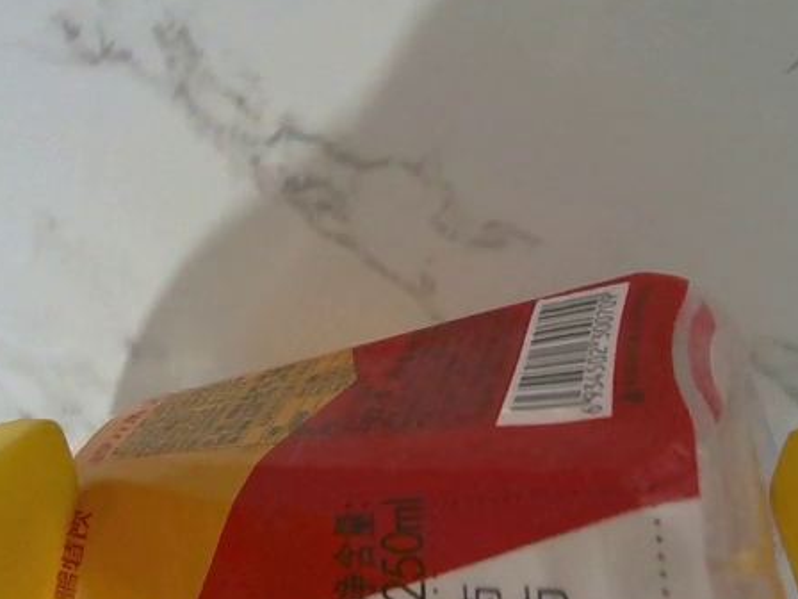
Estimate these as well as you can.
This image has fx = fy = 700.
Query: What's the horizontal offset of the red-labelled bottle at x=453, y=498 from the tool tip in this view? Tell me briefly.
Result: Approximately 0.3 centimeters right.
